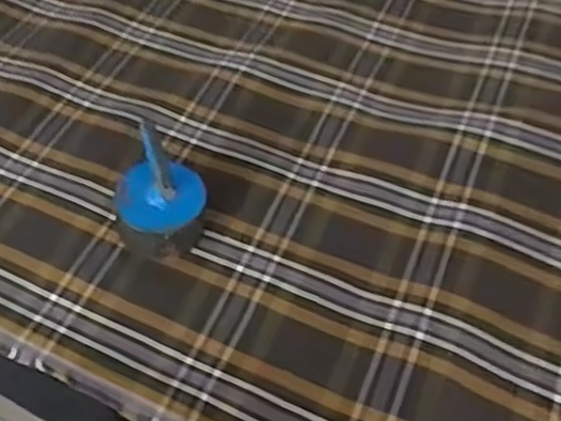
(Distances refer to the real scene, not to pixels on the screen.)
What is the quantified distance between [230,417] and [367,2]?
606 mm

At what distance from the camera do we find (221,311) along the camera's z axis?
0.636m

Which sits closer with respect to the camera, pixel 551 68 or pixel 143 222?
pixel 143 222

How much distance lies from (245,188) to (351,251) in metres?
0.128

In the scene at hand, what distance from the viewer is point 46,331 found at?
600 mm

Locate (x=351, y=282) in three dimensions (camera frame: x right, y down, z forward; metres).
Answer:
(0.062, 0.068, 0.669)

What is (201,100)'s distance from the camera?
80.2 centimetres

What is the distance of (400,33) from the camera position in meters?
0.908

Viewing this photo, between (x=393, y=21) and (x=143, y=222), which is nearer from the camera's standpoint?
(x=143, y=222)

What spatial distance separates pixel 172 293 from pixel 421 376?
230mm

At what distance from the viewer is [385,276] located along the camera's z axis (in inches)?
26.55

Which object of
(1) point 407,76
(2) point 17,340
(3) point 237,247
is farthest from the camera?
(1) point 407,76

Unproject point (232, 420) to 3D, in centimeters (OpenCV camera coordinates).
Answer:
(-4.2, 17.4, 57.1)

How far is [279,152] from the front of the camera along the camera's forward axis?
2.508 ft

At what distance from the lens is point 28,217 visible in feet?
2.222

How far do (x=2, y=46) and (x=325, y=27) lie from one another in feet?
1.390

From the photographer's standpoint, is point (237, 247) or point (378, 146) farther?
point (378, 146)

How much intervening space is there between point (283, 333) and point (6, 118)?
40.9cm

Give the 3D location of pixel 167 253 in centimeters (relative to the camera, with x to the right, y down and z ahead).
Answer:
(-11.3, 4.2, 66.0)

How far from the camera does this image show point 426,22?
0.925 m

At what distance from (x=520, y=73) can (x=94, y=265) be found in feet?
1.786

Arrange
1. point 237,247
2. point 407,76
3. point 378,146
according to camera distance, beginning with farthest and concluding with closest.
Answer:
point 407,76 > point 378,146 > point 237,247

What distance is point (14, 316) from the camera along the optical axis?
60.7 cm
